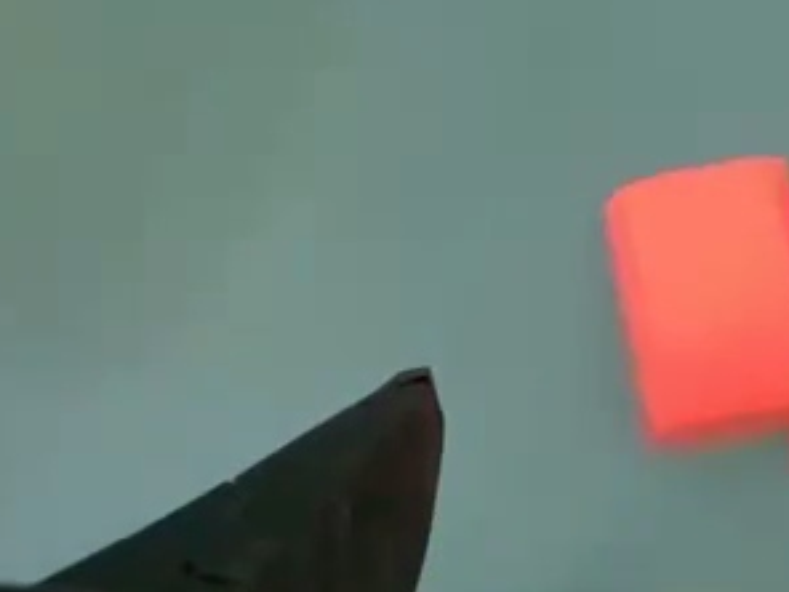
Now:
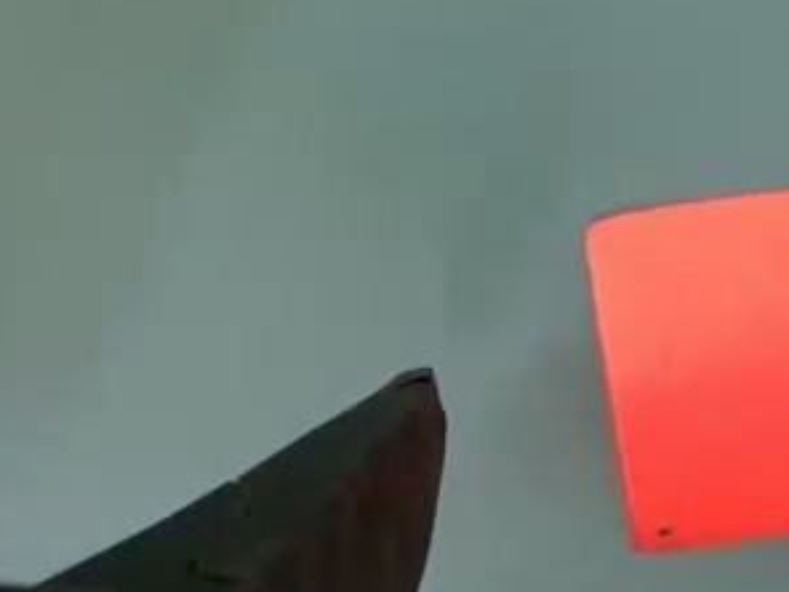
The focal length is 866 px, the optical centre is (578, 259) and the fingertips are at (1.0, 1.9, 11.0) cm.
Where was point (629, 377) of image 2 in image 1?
[647, 319]
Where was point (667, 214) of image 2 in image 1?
[679, 178]
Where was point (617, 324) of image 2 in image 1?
[637, 273]
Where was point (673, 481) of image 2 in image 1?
[682, 405]
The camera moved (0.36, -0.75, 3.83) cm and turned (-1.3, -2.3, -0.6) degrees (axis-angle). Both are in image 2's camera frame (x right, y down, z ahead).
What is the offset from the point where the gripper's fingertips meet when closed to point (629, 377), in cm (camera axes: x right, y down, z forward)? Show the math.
In image 1: (647, 319)
Lens distortion: small
Corrected for the turn = (647, 319) rotated by (1.3, 2.3, 0.6) degrees = (681, 300)
Disparity in y = 300 - 377 = -77 px
Pixels from centre = 300 - 259 = 41 px
Depth = (focal length × move down - pixels from centre × move ahead) / disparity = (866 × (-0.75) - 41 × 3.83) / (-77) = (-649.5 - 157.03) / (-77) = -806.53 / (-77) = 10.5 cm
Right of the camera = (x - centre x) × depth / focal length = (629 - 578) × 10.5 / 866 = 0.6 cm
Down from the camera = (y - centre y) × depth / focal length = (377 - 259) × 10.5 / 866 = 1.4 cm
Offset = (right, down, depth) - fingertips = (0.6, 1.4, 10.5) - (1.0, 1.9, 11.0) = (-0.4, -0.5, -0.5) cm
Between the fingers? yes
